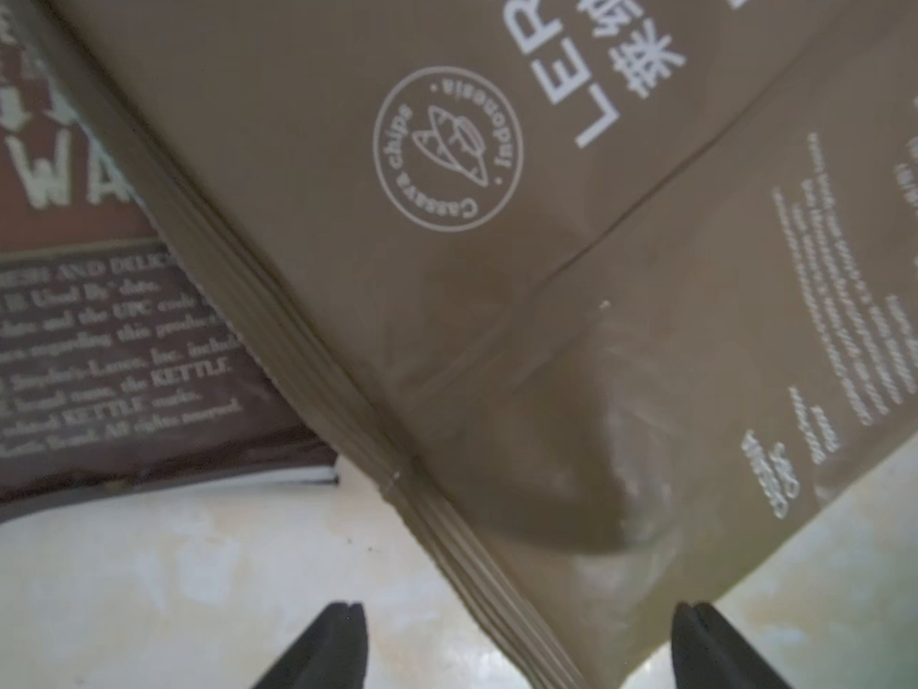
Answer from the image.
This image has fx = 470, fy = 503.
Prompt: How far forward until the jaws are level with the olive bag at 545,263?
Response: Approximately 2.9 cm

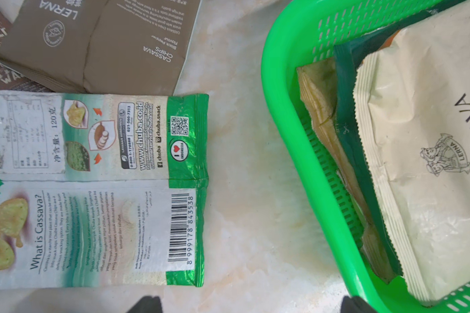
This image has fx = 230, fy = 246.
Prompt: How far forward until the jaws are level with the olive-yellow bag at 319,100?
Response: Approximately 14.8 cm

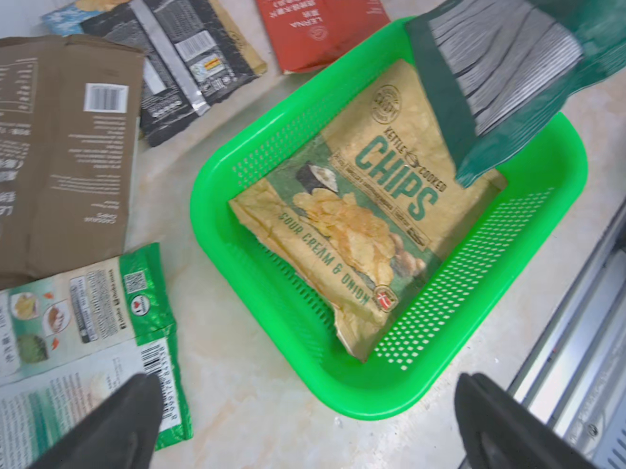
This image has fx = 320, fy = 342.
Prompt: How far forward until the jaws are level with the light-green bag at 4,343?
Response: Approximately 14.3 cm

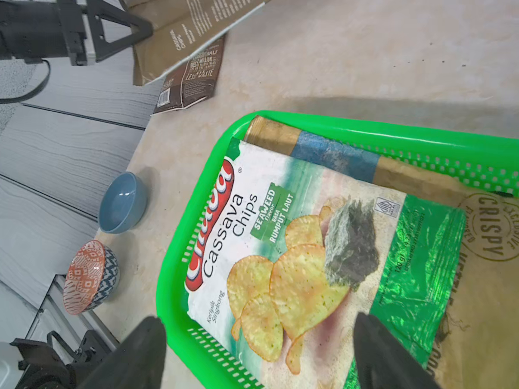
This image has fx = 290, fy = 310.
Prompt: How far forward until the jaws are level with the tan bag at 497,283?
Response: Approximately 7.2 cm

